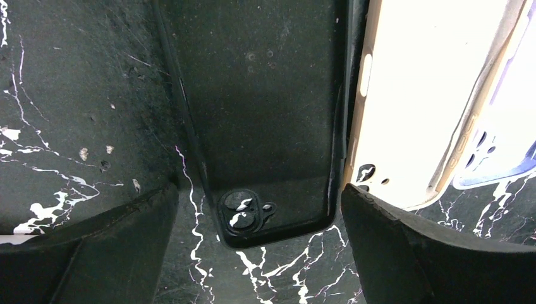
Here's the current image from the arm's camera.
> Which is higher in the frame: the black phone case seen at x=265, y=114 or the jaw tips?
The black phone case seen at x=265, y=114.
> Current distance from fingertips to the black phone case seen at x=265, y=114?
0.040 meters.
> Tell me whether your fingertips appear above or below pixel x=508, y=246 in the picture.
Above.
